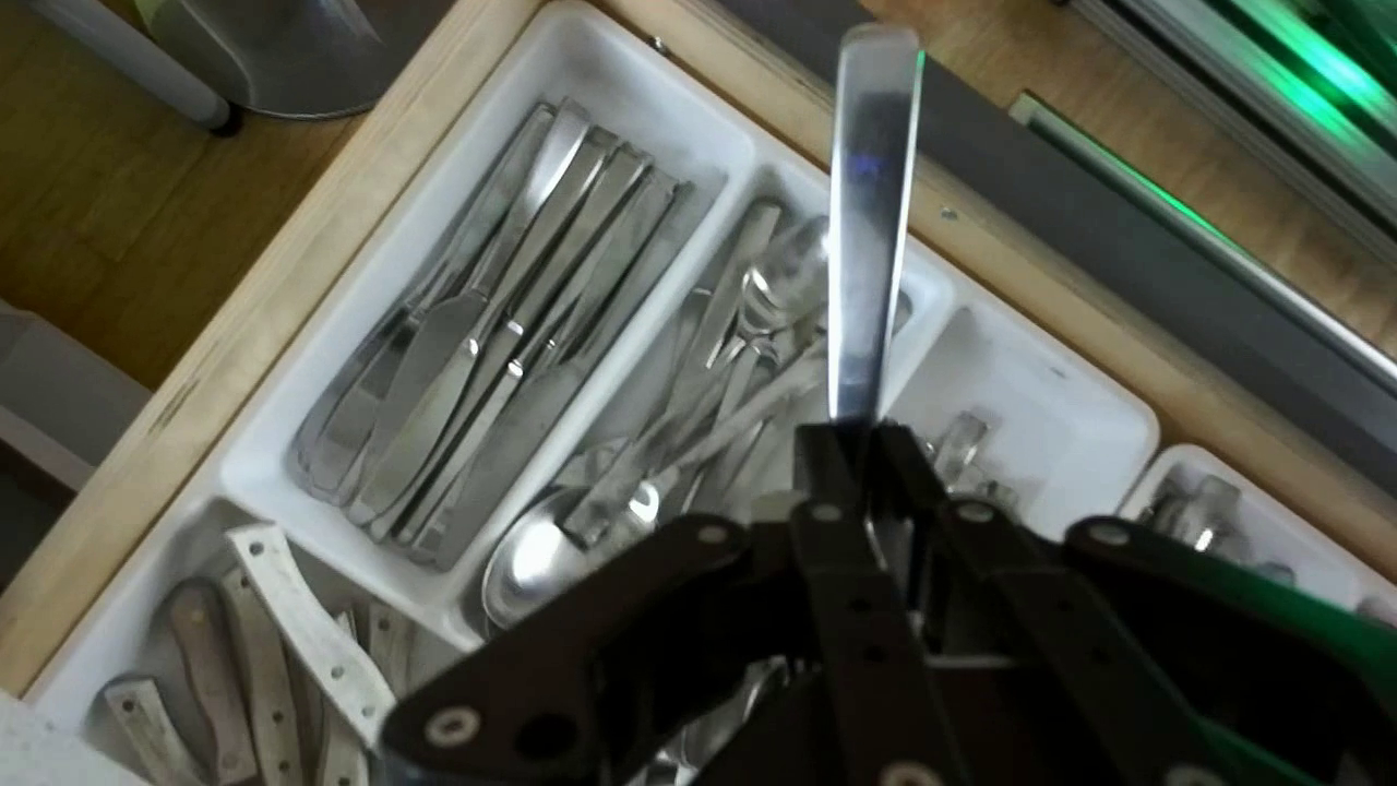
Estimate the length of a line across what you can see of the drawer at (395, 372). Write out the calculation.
Physical size ≈ 15.4 cm
Edge pixels: (256, 265), (542, 486)
Size in the image = √((542 - 256)² + (486 - 265)²) = 361 px
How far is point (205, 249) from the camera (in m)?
1.095
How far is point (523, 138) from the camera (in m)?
0.405
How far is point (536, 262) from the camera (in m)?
0.404
